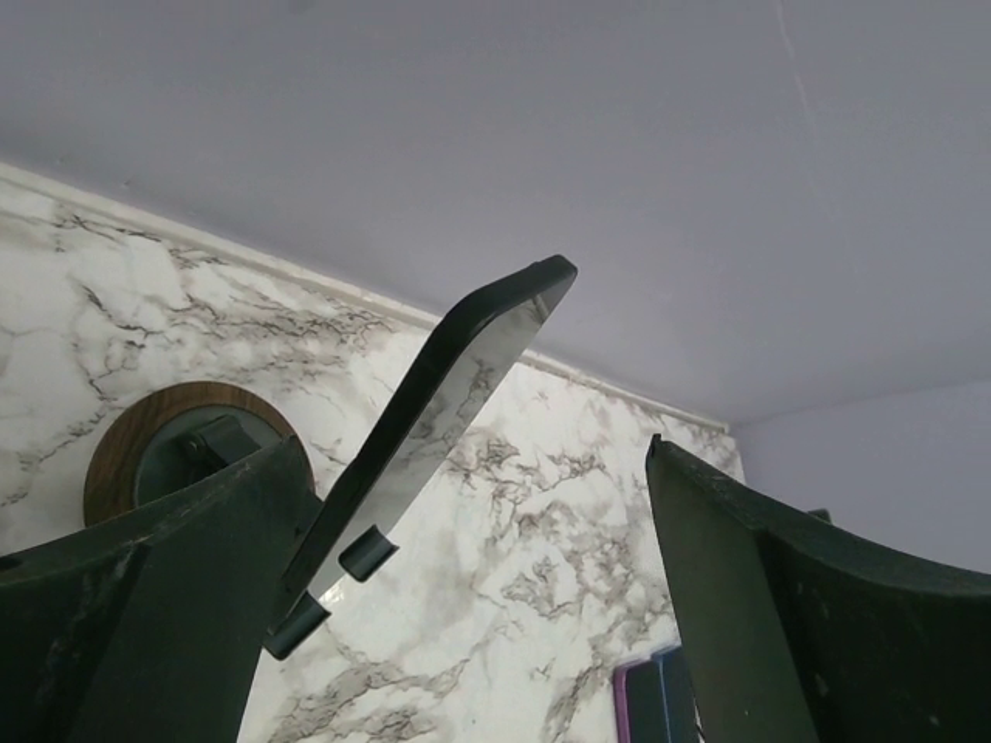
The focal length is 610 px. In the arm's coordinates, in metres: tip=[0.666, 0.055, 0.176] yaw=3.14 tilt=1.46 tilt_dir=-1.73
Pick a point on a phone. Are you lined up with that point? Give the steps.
Phone: at (640, 706)
Where the gripper would land if it went straight down: (395, 476)
Error right in the picture ~ 0.397 m
Error up in the picture ~ -0.053 m
Picture right, in the arm's axes = (cos(yaw), sin(yaw)) = (cos(3.14), sin(3.14)) = (-1.000, 0.002)
Picture up, in the arm's axes = (-sin(yaw), cos(yaw)) = (-0.002, -1.000)
Move = error right * picture right + error up * picture up = 0.397 * (-1.000, 0.002) + (-0.053) * (-0.002, -1.000) = (-0.397, 0.054) m
Goal = tip + move = (0.666, 0.055) + (-0.397, 0.054) = (0.269, 0.109) m
Distance to move = sqrt((-0.397)**2 + 0.054**2) = 0.401 m
Lined up (within 0.02 m)? 0.401 >= 0.02, so no
